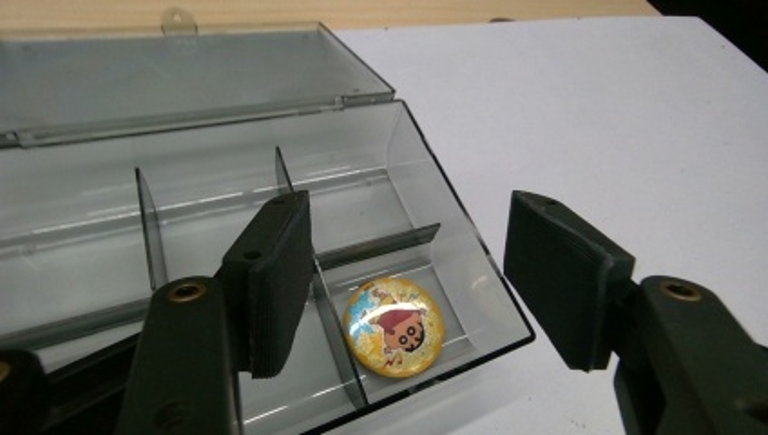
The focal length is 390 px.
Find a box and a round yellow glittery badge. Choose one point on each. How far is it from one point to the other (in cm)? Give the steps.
Box: at (151, 120), depth ~ 15.5 cm
Round yellow glittery badge: at (393, 319), depth ~ 16.5 cm
Difference in the image plane ~ 12.7 cm
Depth difference = 16.5 - 15.5 = 1.0 cm
Total distance = sqrt(difference in the image plane**2 + depth difference**2) = sqrt(12.7**2 + 1.0**2) = 12.7 cm
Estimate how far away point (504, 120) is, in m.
0.253
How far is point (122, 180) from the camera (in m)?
0.178
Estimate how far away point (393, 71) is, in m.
0.252
